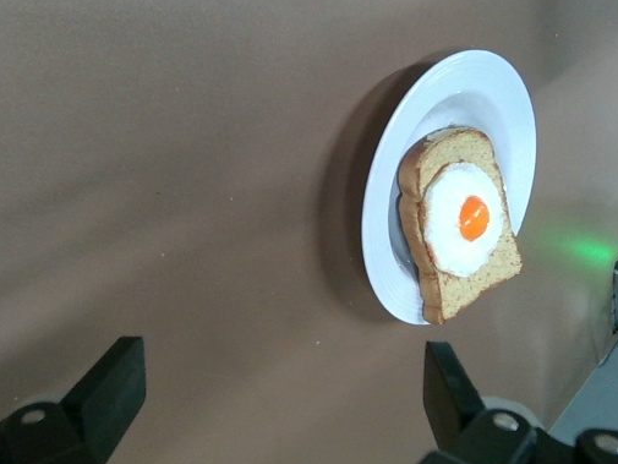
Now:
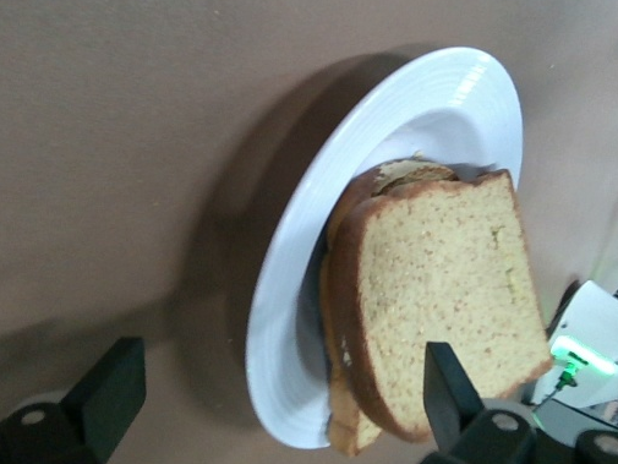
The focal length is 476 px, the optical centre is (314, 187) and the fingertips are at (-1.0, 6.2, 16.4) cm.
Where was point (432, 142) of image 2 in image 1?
[462, 113]
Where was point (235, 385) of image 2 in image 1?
[360, 289]
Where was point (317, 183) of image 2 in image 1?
[385, 152]
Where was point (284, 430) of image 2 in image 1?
[396, 309]
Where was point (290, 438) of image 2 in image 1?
[401, 315]
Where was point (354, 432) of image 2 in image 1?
[439, 308]
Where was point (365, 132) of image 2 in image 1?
[408, 117]
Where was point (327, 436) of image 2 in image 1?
[423, 316]
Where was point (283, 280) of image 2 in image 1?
[376, 215]
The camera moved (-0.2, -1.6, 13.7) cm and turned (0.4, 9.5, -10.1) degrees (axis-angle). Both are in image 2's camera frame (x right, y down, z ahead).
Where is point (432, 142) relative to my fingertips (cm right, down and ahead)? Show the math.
Match in image 1: (462, 113)
Lens distortion: small
Without the rotation = (462, 113) rotated by (-0.4, -9.5, 10.1) degrees = (389, 138)
Disparity in x = 389 - 432 = -43 px
Pixels from centre = 389 - 314 = 75 px
Depth = (focal length * move right - pixels from centre * move ahead) / disparity = (476 * (-0.2) - 75 * 13.7) / (-43) = (-95.2 - 1027.5) / (-43) = -1122.7 / (-43) = 26.1 cm
Right of the camera = (x - centre x) * depth / focal length = (432 - 314) * 26.1 / 476 = 6.5 cm
Down from the camera = (y - centre y) * depth / focal length = (142 - 187) * 26.1 / 476 = -2.5 cm
Offset = (right, down, depth) - fingertips = (6.5, -2.5, 26.1) - (-1.0, 6.2, 16.4) = (7.5, -8.7, 9.7) cm
Between the fingers? no
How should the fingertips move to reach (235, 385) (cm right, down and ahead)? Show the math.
Match in image 1: (360, 289)
Lens distortion: small
Without the rotation = (360, 289) rotated by (-0.4, -9.5, 10.1) degrees = (262, 292)
Disparity in y = 292 - 385 = -93 px
Pixels from centre = 292 - 187 = 105 px
Depth = (focal length * move down - pixels from centre * move ahead) / disparity = (476 * (-1.6) - 105 * 13.7) / (-93) = (-761.6 - 1438.5) / (-93) = -2200.1 / (-93) = 23.7 cm
Right of the camera = (x - centre x) * depth / focal length = (235 - 314) * 23.7 / 476 = -3.9 cm
Down from the camera = (y - centre y) * depth / focal length = (385 - 187) * 23.7 / 476 = 9.9 cm
Offset = (right, down, depth) - fingertips = (-3.9, 9.9, 23.7) - (-1.0, 6.2, 16.4) = (-2.9, 3.7, 7.3) cm
Between the fingers? no
